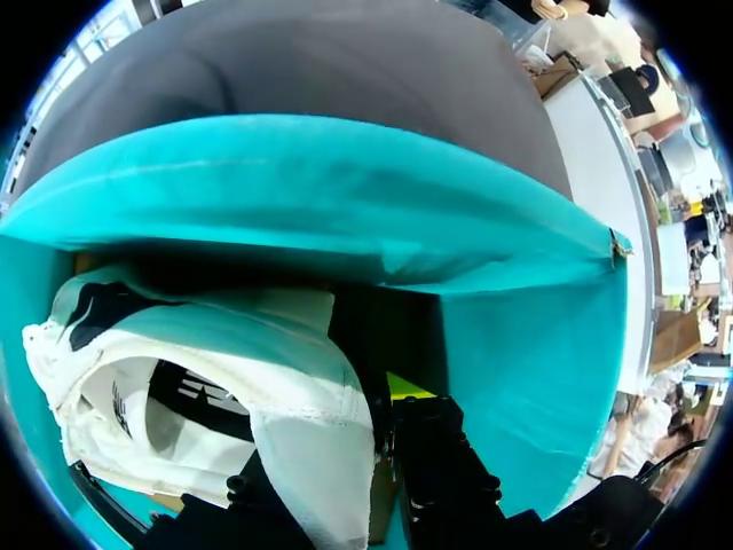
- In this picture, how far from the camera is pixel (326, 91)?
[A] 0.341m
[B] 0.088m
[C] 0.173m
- C
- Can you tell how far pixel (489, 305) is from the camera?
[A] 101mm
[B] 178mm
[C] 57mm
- A
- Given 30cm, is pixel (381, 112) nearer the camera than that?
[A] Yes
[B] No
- A
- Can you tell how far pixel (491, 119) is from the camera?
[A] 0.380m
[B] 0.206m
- B
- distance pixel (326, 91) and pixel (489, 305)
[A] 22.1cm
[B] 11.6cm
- A
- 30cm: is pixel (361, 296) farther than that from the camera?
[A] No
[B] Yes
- A
